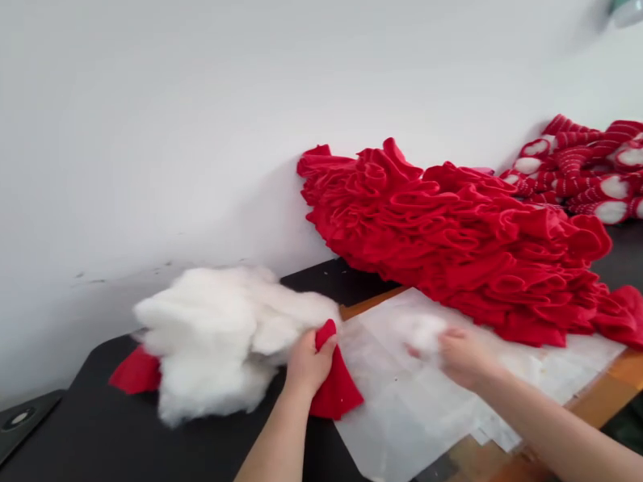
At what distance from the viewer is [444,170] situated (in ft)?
1.329

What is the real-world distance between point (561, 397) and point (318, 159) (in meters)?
0.619

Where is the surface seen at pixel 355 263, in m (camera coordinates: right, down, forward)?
(0.085, 0.075, 0.622)

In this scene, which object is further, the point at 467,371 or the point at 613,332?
the point at 613,332

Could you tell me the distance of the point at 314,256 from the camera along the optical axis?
0.686 meters

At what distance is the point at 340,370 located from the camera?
0.344 meters

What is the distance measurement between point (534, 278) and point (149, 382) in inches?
23.05

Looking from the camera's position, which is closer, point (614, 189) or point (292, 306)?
point (292, 306)

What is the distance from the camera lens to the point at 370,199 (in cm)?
39.7

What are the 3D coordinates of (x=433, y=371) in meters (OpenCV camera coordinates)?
(0.156, 0.242, 0.334)

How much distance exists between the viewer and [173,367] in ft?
1.115

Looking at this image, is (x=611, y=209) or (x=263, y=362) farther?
(x=611, y=209)

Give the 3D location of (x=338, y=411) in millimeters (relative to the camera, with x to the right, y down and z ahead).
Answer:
(22, 287, 313)

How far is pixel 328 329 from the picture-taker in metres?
0.400

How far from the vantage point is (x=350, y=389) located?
330mm

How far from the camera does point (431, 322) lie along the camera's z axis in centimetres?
30.8

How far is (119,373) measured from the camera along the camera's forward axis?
44.0 cm

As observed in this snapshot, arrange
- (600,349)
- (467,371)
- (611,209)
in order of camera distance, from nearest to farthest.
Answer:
(467,371) < (600,349) < (611,209)

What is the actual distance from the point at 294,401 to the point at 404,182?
1.304 feet

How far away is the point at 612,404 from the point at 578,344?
0.303 feet

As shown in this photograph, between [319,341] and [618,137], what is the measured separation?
1.086 meters

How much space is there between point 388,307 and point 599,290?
0.313 metres

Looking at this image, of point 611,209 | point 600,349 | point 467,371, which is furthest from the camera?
point 611,209
